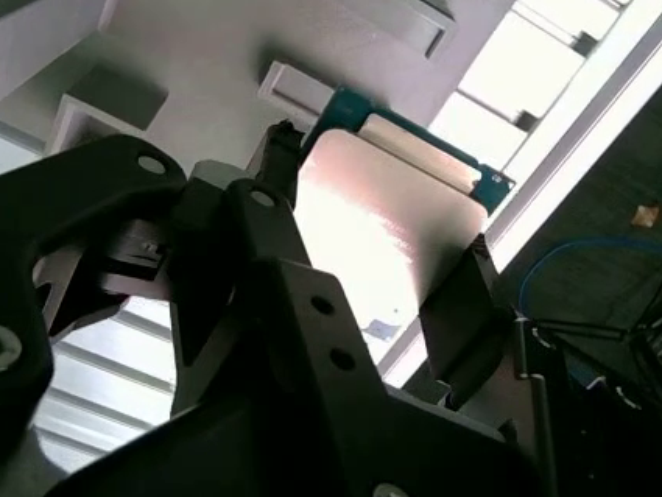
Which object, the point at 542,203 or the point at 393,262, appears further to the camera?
the point at 542,203

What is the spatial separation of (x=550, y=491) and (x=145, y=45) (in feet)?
0.772

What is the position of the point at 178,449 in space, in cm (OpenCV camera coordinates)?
(-1.7, 2.2, 6.8)

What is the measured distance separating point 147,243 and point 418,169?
67mm

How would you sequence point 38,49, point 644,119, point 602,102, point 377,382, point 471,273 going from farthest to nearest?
point 644,119 > point 602,102 > point 38,49 > point 471,273 > point 377,382

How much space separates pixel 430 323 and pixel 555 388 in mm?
49

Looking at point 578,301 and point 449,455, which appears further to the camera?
point 578,301

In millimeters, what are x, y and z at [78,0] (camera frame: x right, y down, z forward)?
(-85, -84, 205)

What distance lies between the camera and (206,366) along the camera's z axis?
99 mm

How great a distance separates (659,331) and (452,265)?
1261 mm

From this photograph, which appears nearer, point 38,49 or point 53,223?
point 53,223

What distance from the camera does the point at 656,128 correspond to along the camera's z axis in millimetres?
1150

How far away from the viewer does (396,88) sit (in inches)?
10.43

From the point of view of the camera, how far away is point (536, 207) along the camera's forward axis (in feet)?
0.997

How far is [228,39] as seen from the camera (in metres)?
0.255

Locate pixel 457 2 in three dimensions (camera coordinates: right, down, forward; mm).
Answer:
(50, -98, 246)

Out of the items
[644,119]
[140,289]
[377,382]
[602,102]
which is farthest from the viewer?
[644,119]

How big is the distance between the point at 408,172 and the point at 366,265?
24 millimetres

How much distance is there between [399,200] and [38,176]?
8.1 cm

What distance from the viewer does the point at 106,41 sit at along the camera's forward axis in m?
0.254

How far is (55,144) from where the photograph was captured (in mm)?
237

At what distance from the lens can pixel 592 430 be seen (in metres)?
0.098

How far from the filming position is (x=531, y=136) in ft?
0.934
